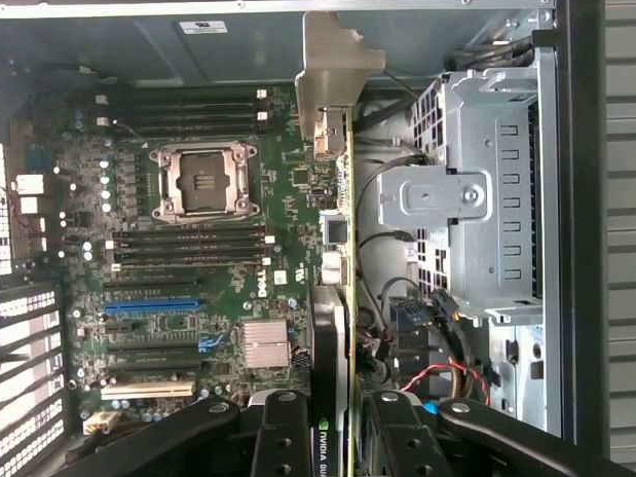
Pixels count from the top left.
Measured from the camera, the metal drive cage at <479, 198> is 0.32 m away.
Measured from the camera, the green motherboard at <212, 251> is 0.39 m away.
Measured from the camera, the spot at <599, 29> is 0.25 m away.
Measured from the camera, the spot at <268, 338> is 0.39 m away.
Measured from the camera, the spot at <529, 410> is 0.30 m away.
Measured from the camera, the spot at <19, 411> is 0.32 m away.
